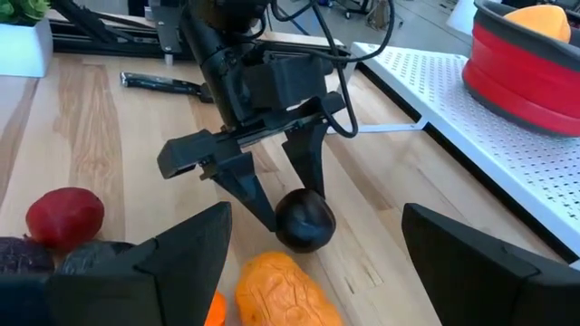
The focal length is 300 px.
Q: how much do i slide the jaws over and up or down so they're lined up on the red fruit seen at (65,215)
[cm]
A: 17.4 left / 5.4 down
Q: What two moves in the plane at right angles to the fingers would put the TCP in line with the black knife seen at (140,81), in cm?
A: 22.2 left / 2.1 up
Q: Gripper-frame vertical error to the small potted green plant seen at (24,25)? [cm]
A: 8.7 up
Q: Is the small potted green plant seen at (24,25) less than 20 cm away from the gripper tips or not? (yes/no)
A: no
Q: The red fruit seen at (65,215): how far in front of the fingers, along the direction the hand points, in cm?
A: 9.0
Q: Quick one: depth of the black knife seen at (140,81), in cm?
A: 41.2
